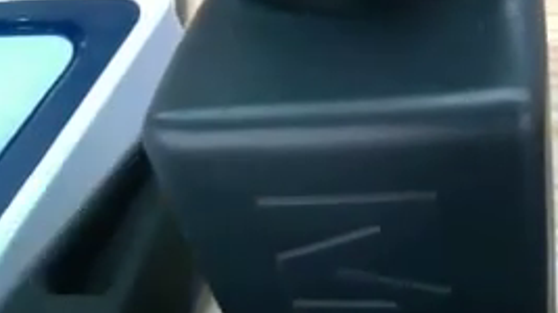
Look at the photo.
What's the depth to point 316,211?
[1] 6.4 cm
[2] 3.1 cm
1
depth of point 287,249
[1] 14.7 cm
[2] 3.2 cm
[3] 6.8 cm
3
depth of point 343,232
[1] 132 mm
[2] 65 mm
2
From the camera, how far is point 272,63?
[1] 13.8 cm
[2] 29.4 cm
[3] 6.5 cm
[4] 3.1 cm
3
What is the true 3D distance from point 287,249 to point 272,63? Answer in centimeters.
1.8 cm.
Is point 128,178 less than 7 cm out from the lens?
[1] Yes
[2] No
2
